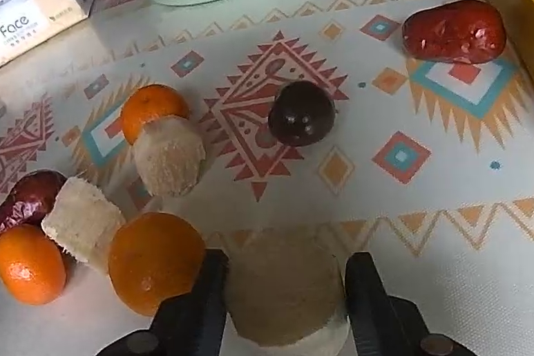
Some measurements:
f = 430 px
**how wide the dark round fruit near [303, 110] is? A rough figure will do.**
The dark round fruit near [303, 110]: about 1 in.

